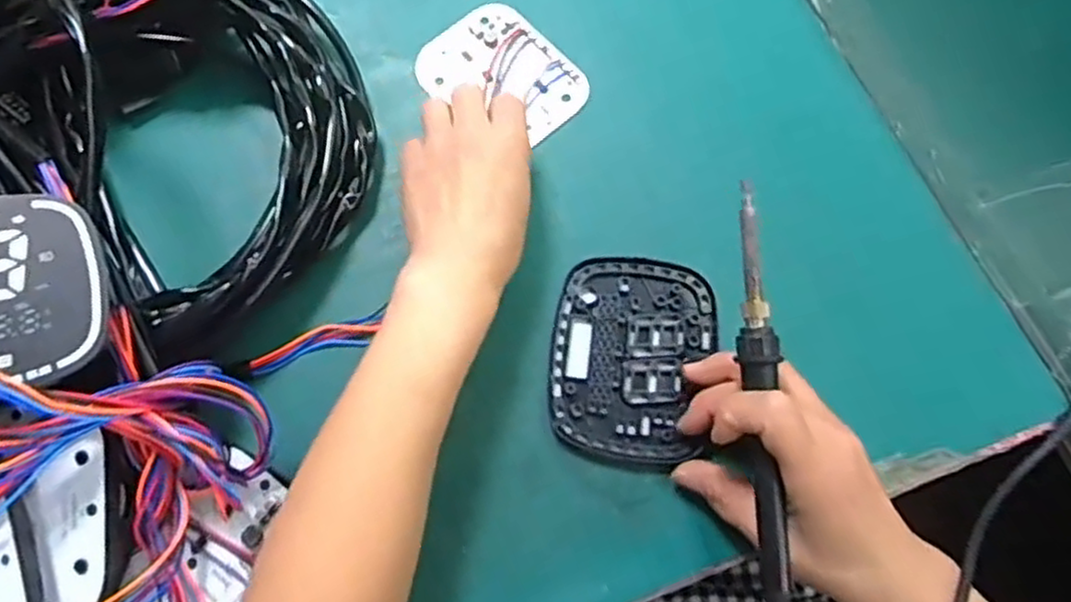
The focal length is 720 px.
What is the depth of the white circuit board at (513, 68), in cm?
47.1
